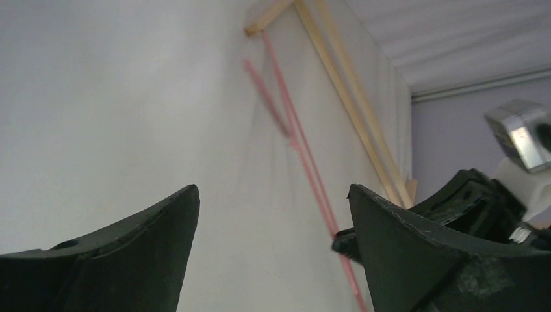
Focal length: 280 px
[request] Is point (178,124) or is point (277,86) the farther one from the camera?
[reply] Point (277,86) is the more distant one.
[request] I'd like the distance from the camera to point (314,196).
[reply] About 0.446 metres.
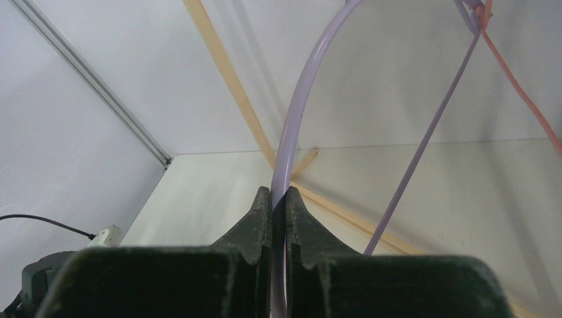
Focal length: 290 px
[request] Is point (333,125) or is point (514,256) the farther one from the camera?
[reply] Point (333,125) is the more distant one.
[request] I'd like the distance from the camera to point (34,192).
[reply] About 0.722 metres.
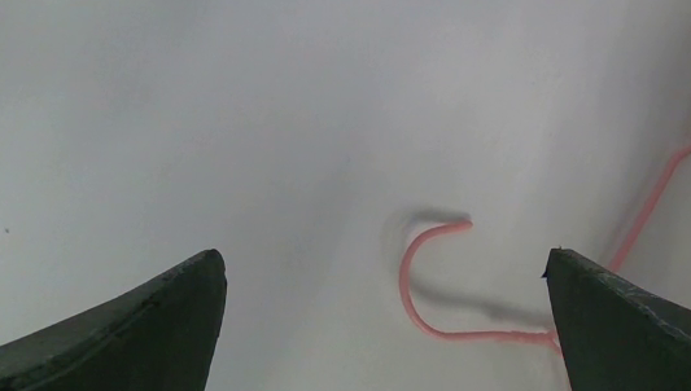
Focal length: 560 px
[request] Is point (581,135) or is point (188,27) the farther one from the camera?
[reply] Point (581,135) is the more distant one.
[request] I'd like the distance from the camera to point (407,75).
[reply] About 0.261 metres.
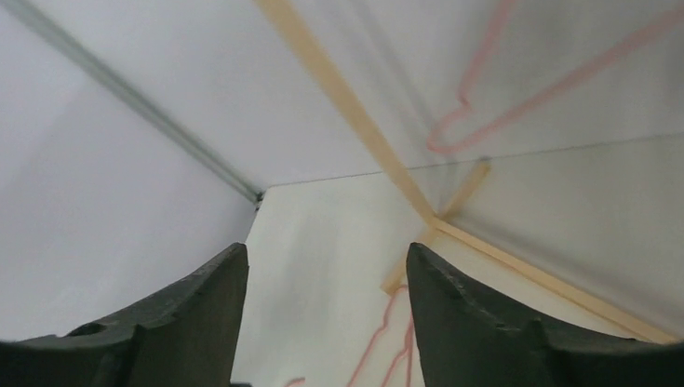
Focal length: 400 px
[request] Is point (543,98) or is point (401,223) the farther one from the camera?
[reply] Point (401,223) is the more distant one.
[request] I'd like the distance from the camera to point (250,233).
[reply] About 0.954 metres.
